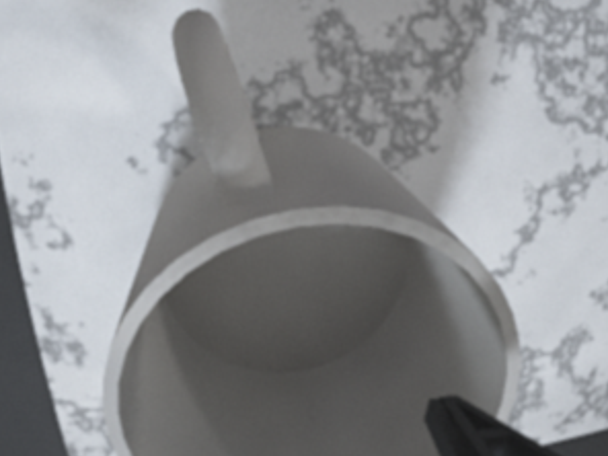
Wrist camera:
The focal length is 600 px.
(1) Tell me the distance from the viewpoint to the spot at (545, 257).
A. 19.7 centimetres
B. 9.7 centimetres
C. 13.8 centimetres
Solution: A.
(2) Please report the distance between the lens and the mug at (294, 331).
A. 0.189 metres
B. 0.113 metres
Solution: A.
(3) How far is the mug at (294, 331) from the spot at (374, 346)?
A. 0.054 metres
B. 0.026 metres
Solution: B.
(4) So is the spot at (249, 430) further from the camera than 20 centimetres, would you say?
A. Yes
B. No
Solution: B.
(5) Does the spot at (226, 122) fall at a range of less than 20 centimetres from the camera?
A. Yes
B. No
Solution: A.
